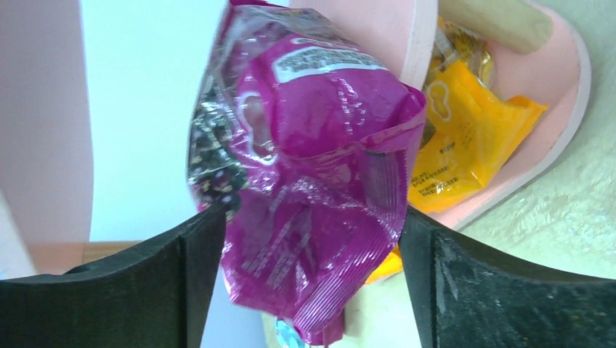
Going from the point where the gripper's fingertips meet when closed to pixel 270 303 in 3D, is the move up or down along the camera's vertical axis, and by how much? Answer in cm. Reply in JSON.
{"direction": "down", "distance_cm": 4.7}

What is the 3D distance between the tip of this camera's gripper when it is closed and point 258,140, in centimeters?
4.1

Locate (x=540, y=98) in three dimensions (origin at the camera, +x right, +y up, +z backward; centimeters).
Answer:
(17.6, 6.3, -24.3)

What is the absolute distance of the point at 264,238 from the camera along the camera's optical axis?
15.3 cm

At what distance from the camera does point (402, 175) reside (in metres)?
0.12

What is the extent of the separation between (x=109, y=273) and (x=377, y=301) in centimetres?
41.2

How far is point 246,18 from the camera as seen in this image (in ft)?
0.51

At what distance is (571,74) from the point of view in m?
0.23

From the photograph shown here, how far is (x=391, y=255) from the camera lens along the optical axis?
12.93 inches

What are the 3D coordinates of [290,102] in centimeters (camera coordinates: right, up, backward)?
(-0.9, 2.9, -11.8)

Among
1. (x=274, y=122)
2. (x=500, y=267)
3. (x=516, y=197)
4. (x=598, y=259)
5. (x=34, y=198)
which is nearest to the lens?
(x=500, y=267)

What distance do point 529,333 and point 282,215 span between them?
0.11 metres

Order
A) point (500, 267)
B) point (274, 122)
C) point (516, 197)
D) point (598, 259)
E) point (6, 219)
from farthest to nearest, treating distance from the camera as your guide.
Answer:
1. point (516, 197)
2. point (598, 259)
3. point (6, 219)
4. point (274, 122)
5. point (500, 267)

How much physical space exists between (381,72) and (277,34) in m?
0.05

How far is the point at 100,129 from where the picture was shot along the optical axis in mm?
519

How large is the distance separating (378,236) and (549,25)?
23.3cm

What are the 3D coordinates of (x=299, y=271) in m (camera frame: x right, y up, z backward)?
(-0.007, -0.044, -0.150)

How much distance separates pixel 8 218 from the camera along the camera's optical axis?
0.462 ft

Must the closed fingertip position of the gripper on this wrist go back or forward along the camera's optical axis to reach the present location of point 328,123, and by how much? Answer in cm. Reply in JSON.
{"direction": "back", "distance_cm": 3.0}

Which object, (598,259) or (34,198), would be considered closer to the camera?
(34,198)

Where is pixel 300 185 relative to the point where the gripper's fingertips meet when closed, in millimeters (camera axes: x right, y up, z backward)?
(-4, 12, 11)

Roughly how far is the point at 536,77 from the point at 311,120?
225 millimetres

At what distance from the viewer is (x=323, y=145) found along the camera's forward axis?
12.2cm

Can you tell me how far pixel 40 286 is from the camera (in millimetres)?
49

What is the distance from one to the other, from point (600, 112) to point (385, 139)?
0.23 meters

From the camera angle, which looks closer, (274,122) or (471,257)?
(471,257)

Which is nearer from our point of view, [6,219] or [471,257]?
[471,257]
